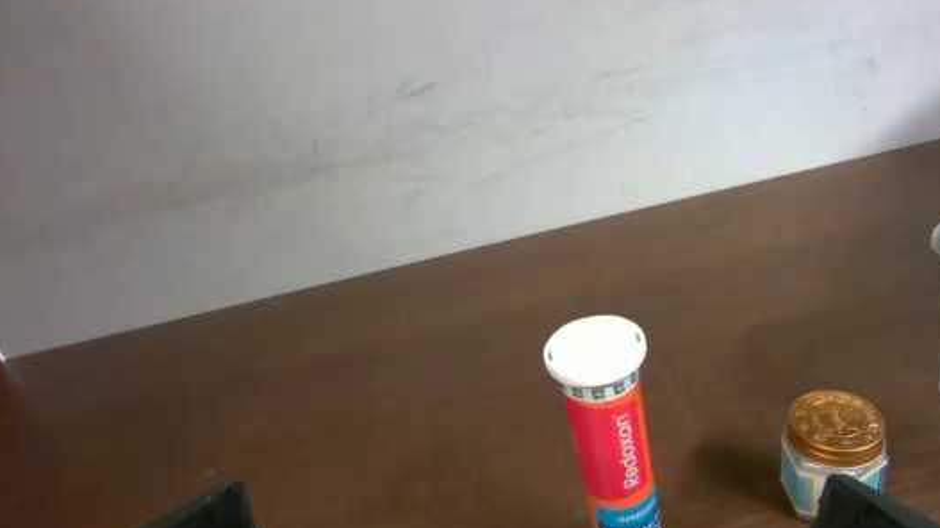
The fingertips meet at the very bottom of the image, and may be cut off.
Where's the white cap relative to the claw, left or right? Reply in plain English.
Relative to my fingers, the white cap is on my right.

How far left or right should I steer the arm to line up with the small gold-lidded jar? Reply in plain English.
Measured sideways from the fingers, the position of the small gold-lidded jar is 12.0 centimetres to the right.

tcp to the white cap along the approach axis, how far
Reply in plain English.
The fingertips would draw even with the white cap after a forward move of 8.4 centimetres.

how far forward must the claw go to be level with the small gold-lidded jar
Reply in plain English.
Along the gripper's pointing direction, the small gold-lidded jar lies ahead of the fingertips by 11.7 centimetres.

